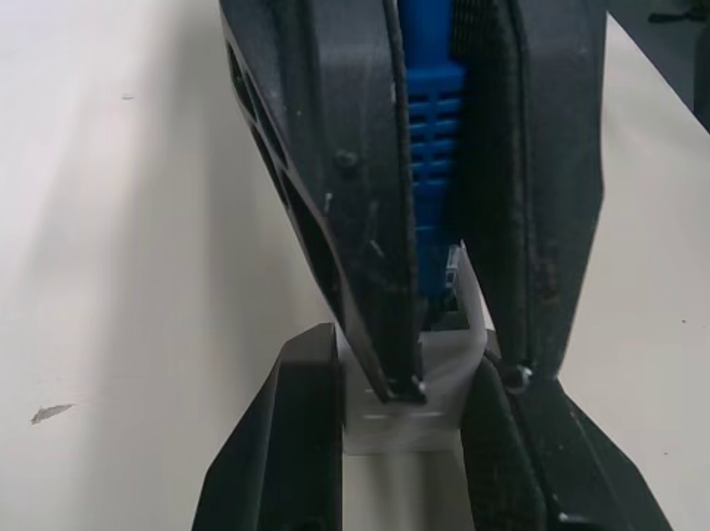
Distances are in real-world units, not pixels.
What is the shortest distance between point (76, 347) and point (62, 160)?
65 millimetres

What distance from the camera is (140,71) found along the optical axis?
7.39 inches

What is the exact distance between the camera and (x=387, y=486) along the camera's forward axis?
9.5 cm

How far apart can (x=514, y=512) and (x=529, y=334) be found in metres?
0.021

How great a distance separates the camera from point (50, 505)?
0.095 meters

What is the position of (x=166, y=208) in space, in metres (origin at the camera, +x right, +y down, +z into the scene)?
(-0.047, -0.014, 0.145)

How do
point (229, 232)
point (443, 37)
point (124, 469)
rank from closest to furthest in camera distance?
point (443, 37), point (124, 469), point (229, 232)

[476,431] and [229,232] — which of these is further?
[229,232]

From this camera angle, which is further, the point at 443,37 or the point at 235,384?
the point at 235,384

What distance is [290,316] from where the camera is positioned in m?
0.121

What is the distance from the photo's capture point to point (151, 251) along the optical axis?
5.29 inches

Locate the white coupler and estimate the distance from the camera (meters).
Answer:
(396, 434), 0.093 meters

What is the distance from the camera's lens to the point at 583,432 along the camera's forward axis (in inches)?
2.58

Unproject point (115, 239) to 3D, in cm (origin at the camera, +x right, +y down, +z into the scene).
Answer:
(-5.6, -0.6, 13.7)

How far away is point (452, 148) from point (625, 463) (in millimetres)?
40

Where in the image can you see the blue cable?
[428, 111]

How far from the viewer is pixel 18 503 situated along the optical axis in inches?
3.75

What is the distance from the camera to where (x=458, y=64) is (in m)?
0.062

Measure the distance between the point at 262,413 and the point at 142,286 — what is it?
0.068m
